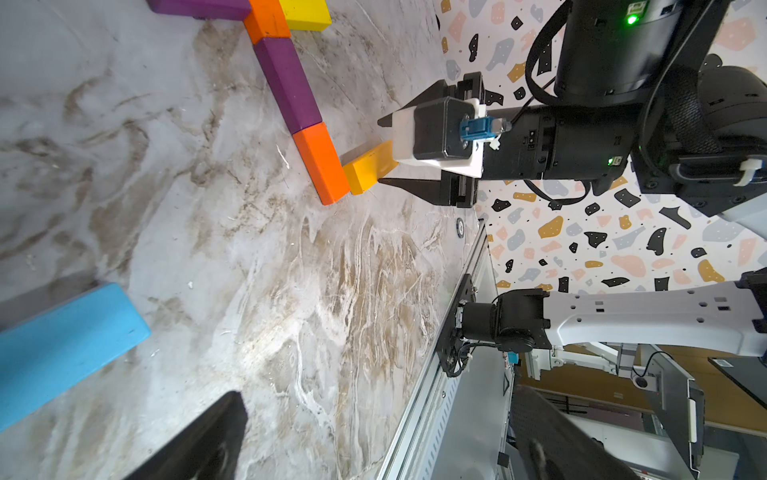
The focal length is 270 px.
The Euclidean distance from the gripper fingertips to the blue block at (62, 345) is 12.7 centimeters.
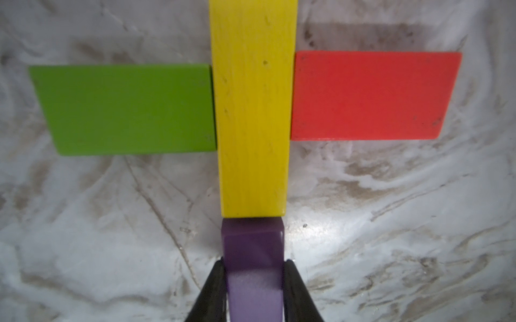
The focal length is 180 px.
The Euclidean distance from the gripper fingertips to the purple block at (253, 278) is 0.6 centimeters.
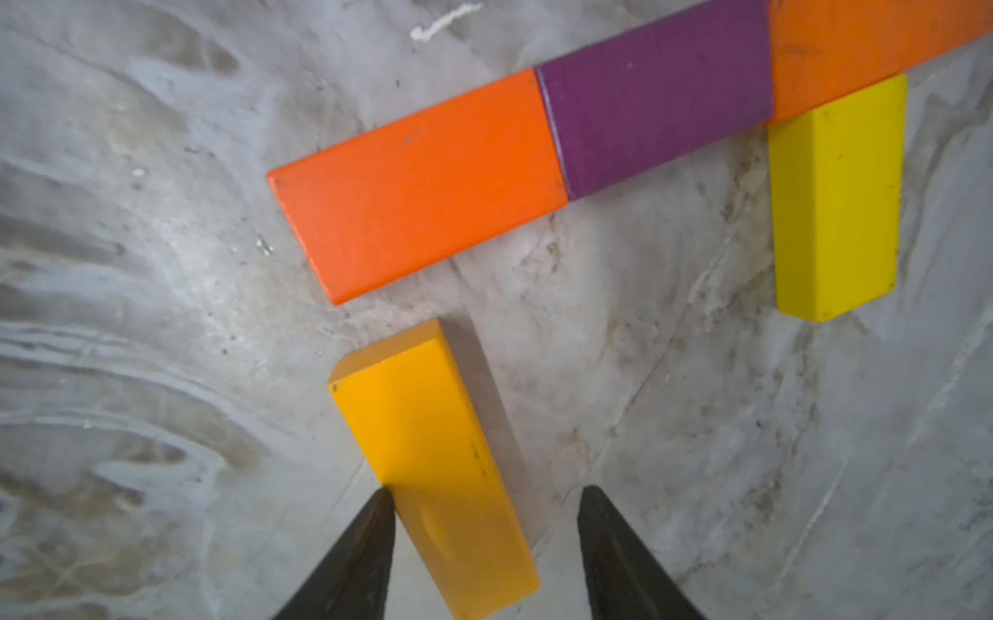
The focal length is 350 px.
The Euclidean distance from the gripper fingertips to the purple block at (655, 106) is 10.3 centimeters.
